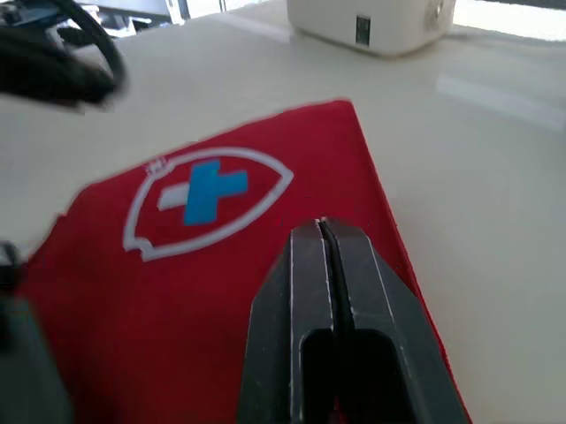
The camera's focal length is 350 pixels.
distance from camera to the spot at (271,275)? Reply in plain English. Around 70 mm.
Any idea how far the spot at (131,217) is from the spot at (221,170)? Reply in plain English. Just about 44 mm.
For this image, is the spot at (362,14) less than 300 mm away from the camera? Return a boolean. false
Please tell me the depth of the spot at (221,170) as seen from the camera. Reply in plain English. That's 149 mm.
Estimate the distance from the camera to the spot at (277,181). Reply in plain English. Its depth is about 140 mm.
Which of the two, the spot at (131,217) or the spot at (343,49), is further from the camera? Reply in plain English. Farther: the spot at (343,49)
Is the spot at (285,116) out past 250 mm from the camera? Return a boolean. false
